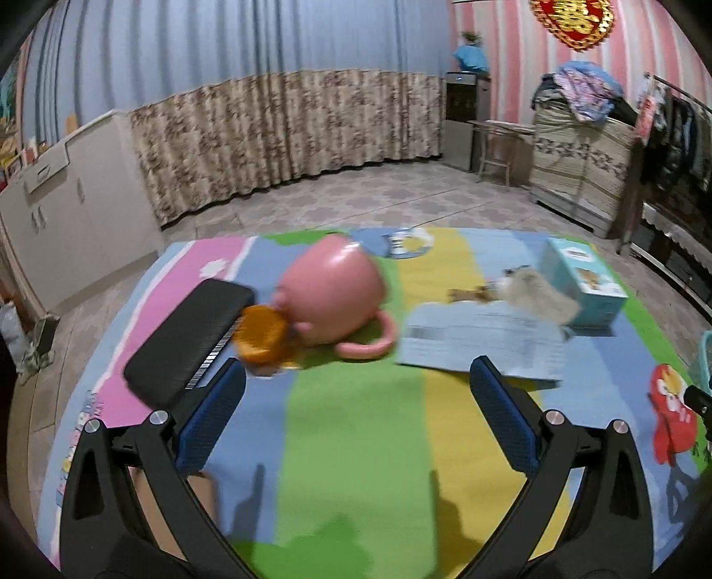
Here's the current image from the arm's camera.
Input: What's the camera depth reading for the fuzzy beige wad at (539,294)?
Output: approximately 22.1 cm
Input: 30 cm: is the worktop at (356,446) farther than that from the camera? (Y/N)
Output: N
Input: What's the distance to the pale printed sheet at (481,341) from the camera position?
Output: approximately 18.4 cm
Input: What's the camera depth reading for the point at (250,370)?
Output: approximately 20.2 cm
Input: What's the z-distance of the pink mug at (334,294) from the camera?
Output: approximately 19.4 cm
